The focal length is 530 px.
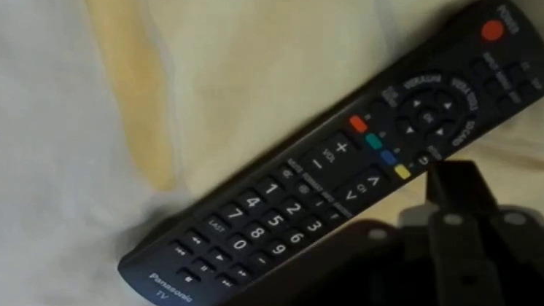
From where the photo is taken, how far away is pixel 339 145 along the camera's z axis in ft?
0.711

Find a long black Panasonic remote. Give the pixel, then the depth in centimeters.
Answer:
(288,195), 23.1 centimeters

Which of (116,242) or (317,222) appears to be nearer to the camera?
(317,222)

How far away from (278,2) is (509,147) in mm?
120

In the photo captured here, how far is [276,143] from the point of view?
0.225 m

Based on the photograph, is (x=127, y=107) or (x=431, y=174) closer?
(x=431, y=174)

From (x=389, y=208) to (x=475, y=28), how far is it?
0.095 metres

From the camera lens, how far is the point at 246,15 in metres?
0.199

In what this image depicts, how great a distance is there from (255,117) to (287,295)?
126 millimetres

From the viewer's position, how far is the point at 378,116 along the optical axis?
0.208 meters

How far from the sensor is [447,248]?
0.358 ft

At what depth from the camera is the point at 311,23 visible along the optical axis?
7.81 inches

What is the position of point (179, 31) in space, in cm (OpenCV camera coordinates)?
(-3.4, -4.5, 20.5)

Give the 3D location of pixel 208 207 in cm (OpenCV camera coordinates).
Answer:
(-2.7, 2.3, 23.6)

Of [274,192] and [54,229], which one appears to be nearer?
[274,192]

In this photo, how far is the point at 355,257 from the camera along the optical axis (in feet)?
0.360

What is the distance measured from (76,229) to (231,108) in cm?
9.5

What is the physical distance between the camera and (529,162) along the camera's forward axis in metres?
0.230
